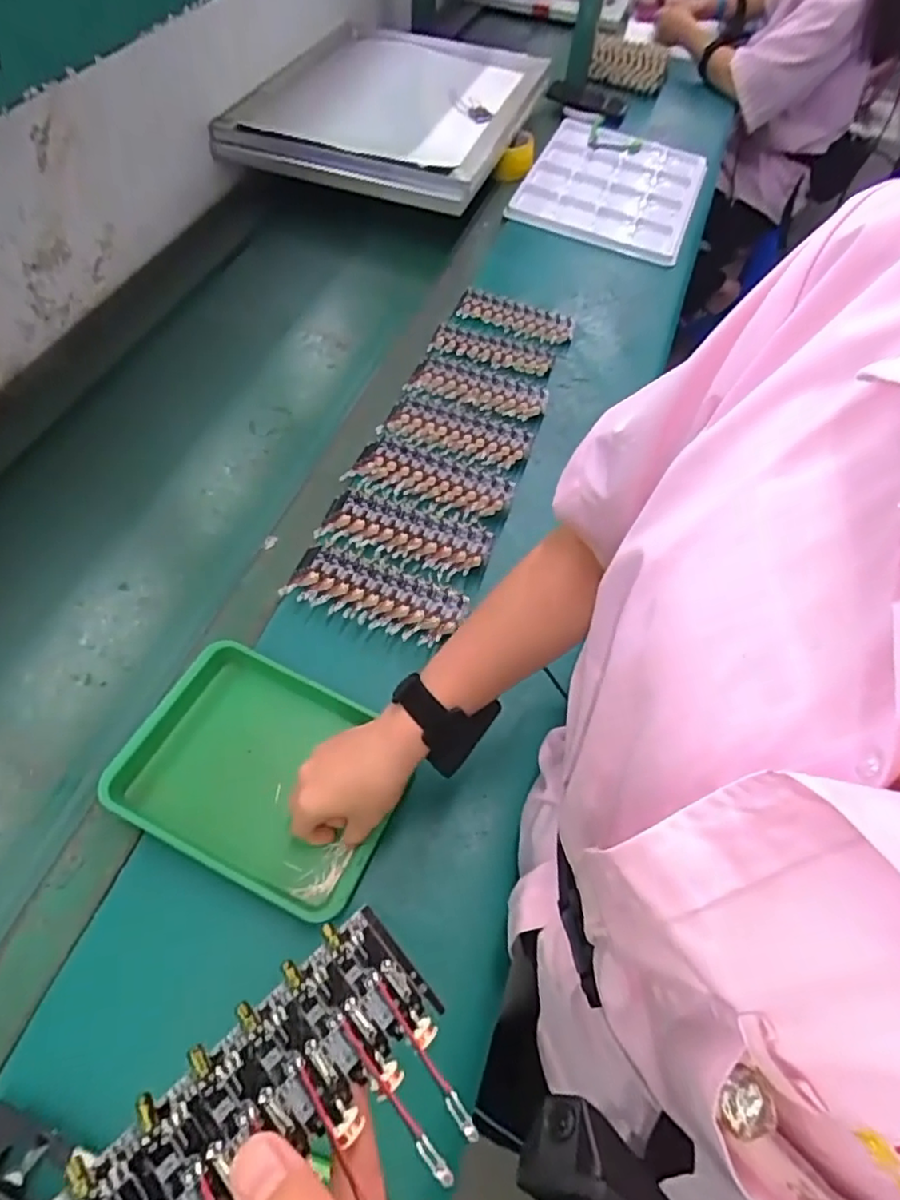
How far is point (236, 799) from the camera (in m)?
0.500
